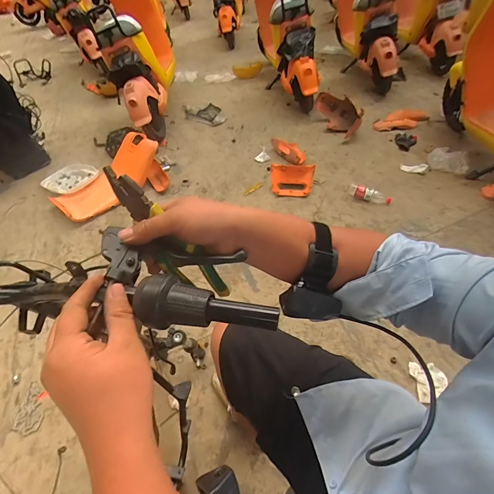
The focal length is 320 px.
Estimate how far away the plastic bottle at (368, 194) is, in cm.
171.3
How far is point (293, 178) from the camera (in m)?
1.756
